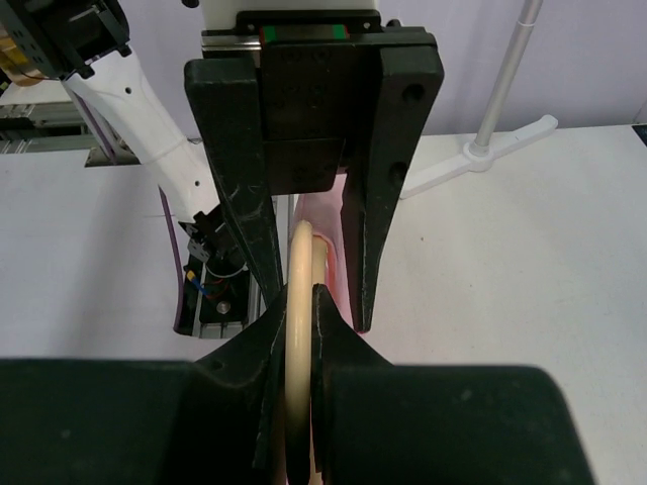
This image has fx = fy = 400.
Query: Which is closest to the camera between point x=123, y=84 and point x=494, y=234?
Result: point x=123, y=84
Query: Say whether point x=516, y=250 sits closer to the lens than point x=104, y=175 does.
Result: yes
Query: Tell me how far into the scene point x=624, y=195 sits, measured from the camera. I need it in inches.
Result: 26.3
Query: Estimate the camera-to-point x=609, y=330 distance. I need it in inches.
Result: 20.9
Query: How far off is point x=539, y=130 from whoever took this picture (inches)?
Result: 29.4
